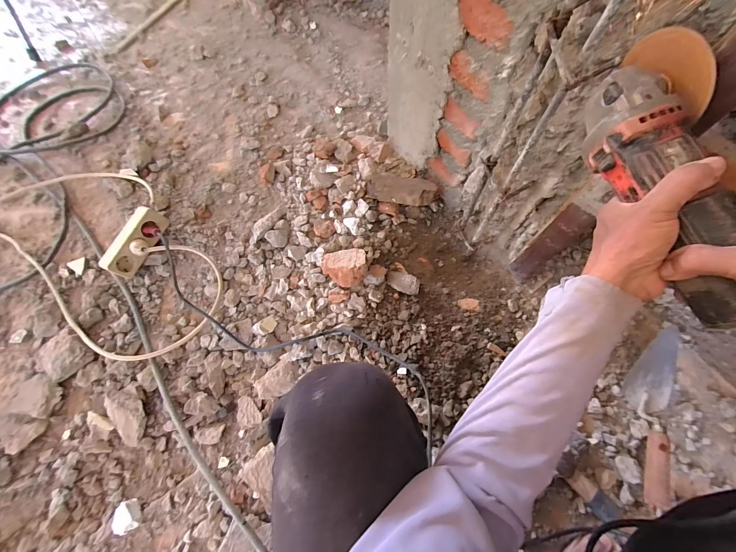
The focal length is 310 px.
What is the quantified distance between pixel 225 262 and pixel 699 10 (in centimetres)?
78.5

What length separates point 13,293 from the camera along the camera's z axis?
672 mm

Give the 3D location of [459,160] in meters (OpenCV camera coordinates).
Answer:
(0.185, -0.232, 0.624)

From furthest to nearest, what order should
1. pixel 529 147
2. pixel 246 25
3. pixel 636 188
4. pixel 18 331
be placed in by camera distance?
pixel 246 25 → pixel 18 331 → pixel 529 147 → pixel 636 188

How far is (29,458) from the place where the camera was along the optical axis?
1.923ft

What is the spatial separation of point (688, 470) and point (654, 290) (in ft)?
1.807

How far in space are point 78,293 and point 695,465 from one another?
4.166ft

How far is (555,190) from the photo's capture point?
1.596 ft

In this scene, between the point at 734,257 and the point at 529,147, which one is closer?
the point at 734,257

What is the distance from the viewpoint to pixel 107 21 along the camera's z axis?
41.24 inches

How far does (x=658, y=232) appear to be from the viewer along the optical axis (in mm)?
243

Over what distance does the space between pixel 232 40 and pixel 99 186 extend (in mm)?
623

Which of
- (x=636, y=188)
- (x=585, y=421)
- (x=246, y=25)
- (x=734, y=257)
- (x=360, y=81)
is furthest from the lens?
(x=246, y=25)

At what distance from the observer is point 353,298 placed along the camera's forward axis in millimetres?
640

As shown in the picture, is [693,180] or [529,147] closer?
[693,180]

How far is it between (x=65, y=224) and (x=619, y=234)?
3.438ft

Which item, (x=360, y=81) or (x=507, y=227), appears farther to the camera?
(x=360, y=81)

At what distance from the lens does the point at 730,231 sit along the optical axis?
0.764 ft

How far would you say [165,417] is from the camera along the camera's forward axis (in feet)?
1.961

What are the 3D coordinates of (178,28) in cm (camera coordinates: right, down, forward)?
(-62.1, -80.9, 101.4)

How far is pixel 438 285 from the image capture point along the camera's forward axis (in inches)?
27.43

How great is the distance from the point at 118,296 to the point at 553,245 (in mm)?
892

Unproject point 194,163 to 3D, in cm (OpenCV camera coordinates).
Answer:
(-45.9, -29.8, 82.1)
